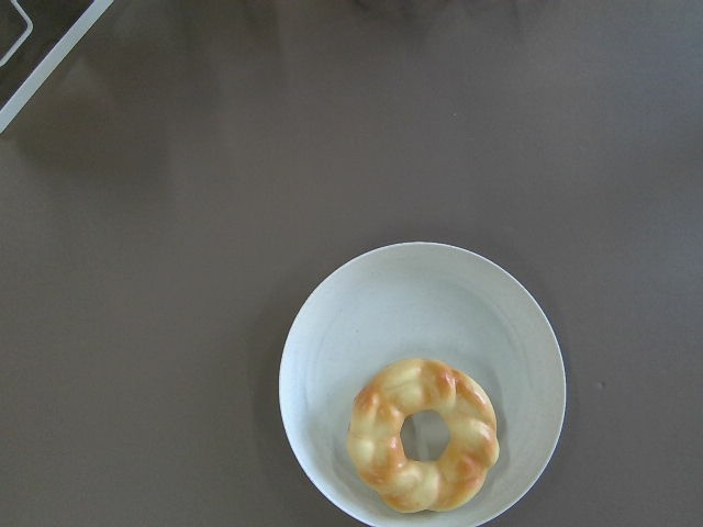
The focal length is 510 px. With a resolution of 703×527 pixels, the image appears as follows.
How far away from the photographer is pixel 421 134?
0.41 m

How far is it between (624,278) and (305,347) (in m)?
0.25

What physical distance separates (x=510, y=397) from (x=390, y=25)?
311mm

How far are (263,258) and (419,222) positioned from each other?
4.88 inches

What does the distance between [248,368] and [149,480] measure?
102mm

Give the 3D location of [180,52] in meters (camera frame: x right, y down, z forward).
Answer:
(-0.138, -0.173, 0.411)

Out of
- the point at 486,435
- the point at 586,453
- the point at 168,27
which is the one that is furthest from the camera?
the point at 168,27

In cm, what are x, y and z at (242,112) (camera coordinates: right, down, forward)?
(-8.7, -12.2, 40.5)

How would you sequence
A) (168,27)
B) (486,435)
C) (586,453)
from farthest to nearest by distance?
(168,27) > (586,453) > (486,435)

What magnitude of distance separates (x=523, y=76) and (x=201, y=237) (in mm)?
291

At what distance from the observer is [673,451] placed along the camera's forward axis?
38.1 centimetres

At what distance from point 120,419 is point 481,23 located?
421mm

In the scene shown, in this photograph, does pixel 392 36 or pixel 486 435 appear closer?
pixel 486 435

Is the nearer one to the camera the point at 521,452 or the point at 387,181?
the point at 521,452

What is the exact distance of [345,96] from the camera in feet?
1.35

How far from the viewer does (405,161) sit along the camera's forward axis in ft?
1.33

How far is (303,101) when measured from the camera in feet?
1.34

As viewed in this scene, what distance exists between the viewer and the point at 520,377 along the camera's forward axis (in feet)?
1.23

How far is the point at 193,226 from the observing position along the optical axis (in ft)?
1.28

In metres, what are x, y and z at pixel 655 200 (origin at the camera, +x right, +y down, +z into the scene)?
(0.244, -0.053, 0.410)

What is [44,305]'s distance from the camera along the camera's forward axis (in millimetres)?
375

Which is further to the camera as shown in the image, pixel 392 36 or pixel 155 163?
pixel 392 36

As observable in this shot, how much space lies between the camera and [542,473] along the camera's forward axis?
0.37 meters
